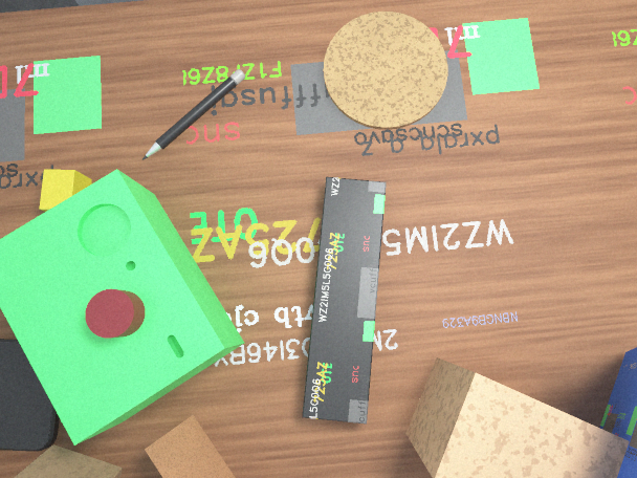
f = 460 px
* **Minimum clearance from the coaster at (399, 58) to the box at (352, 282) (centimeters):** 4.6 centimeters
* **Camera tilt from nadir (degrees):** 10 degrees
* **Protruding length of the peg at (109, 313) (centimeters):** 1.5 centimeters
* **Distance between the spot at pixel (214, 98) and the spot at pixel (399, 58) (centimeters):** 14.2 centimeters
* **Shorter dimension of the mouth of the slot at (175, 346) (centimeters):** 0.5 centimeters
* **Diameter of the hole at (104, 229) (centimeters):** 3.2 centimeters
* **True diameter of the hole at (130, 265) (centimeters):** 0.6 centimeters
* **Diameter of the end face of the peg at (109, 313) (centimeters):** 2.7 centimeters
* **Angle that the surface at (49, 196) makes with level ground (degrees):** 0 degrees
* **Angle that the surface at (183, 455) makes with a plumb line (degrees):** 17 degrees
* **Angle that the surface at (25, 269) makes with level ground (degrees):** 0 degrees
